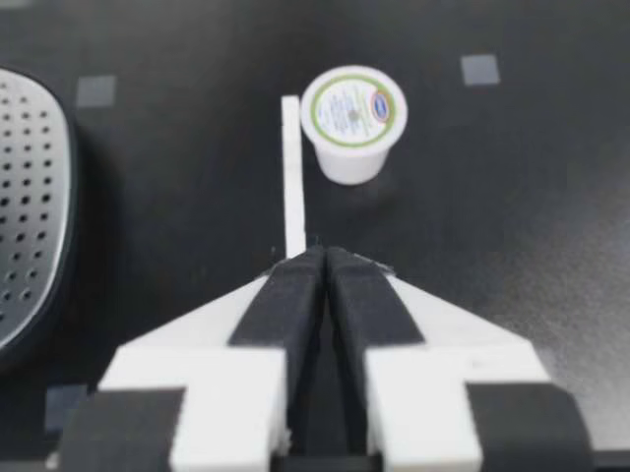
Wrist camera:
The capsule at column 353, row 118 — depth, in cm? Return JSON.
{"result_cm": 29.5}
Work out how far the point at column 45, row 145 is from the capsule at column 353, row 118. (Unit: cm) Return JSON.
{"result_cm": 15.0}
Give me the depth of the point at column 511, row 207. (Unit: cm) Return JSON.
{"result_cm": 32.3}
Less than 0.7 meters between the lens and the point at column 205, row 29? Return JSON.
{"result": true}
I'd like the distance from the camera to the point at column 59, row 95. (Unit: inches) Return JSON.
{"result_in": 13.7}
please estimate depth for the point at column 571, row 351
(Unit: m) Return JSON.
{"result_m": 0.296}
